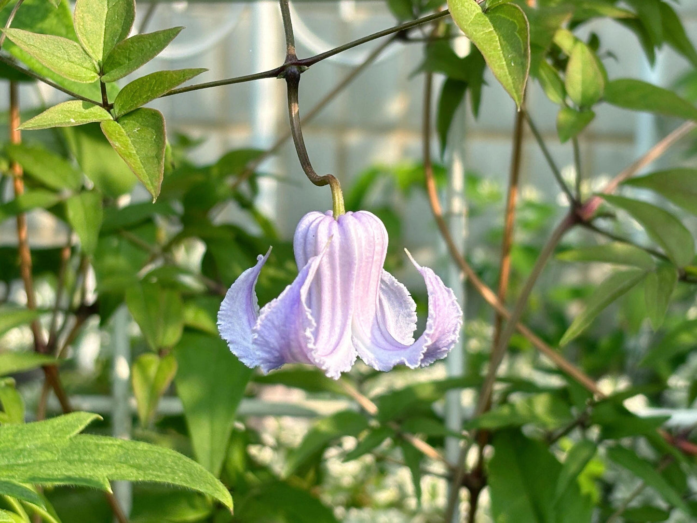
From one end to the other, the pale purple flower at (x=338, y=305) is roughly 49 millimetres.
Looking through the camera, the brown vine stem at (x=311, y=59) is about 226 millimetres away.
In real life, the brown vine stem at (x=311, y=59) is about 60 millimetres long.
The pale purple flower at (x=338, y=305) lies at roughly 236 millimetres from the camera.
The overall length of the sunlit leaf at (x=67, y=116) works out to 18 millimetres.
